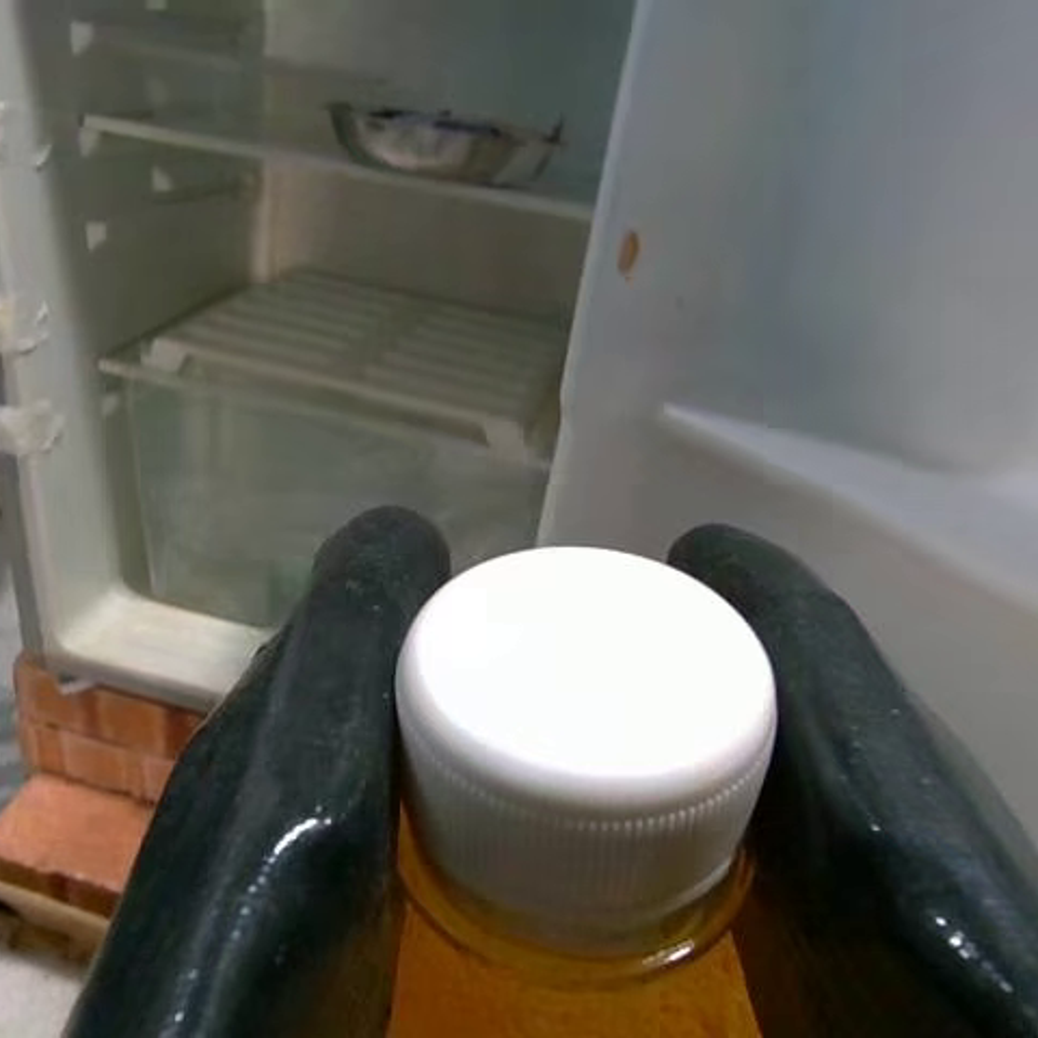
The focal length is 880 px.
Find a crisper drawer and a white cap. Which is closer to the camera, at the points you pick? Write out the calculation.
Crisper drawer: pixel (219, 437), depth ≈ 69.4 cm
White cap: pixel (584, 693), depth ≈ 6.3 cm
Depths: 6.3 < 69.4
Answer: white cap
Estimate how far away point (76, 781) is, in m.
0.825
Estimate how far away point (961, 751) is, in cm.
6.2
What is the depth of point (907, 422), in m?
0.337
